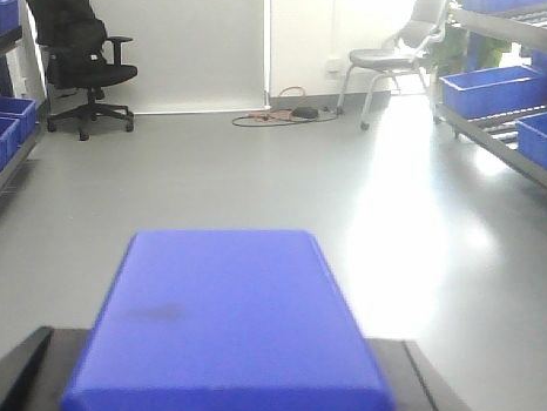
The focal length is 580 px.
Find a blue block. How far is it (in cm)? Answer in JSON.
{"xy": [227, 393], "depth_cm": 7.3}
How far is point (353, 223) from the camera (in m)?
2.490
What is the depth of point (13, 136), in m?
2.849
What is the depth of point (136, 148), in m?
3.614
